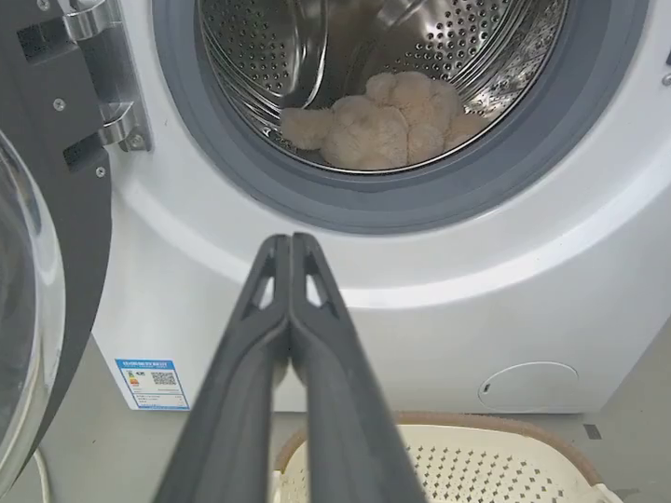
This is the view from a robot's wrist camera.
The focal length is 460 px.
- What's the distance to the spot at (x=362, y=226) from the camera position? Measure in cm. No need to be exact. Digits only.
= 43
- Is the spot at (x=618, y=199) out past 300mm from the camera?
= yes
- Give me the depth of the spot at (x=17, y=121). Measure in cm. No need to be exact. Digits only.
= 24
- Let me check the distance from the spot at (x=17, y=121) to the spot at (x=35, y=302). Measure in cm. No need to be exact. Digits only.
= 11
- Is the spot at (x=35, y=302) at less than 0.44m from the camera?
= yes
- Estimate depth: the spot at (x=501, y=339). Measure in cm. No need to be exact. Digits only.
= 50
